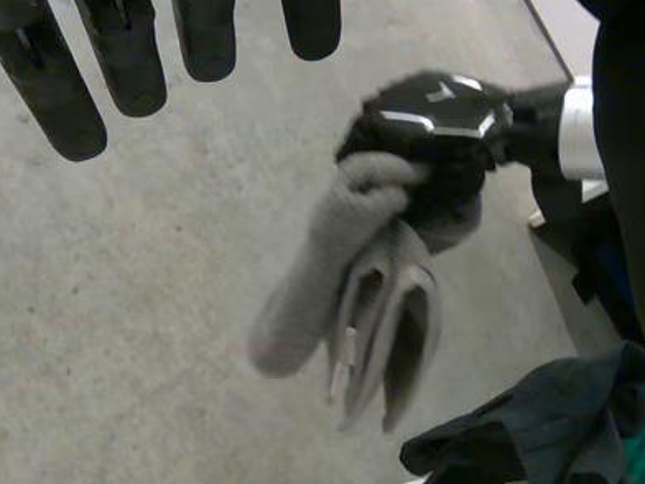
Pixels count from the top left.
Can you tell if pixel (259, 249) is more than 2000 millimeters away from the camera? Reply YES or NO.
NO
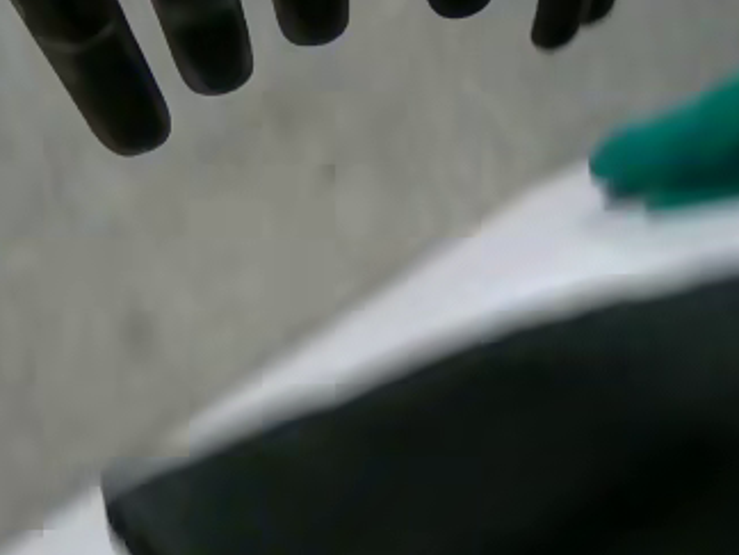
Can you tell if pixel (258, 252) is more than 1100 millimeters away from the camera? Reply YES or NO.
NO
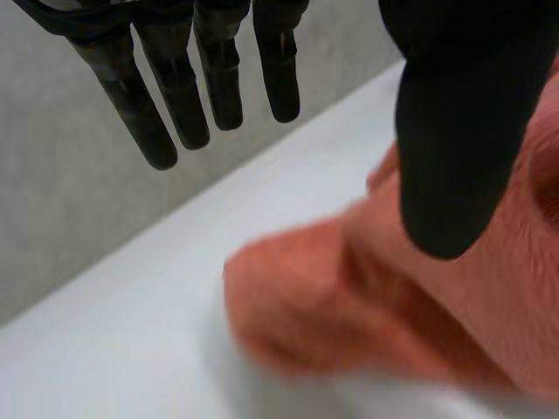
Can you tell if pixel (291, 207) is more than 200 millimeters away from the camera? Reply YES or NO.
YES
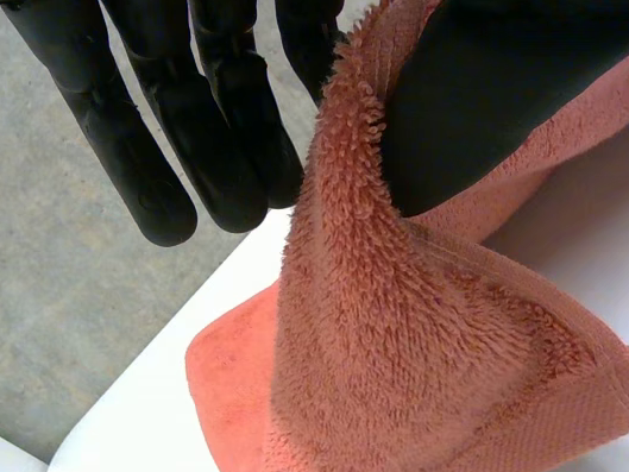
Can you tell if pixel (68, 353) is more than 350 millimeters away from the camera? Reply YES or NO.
YES
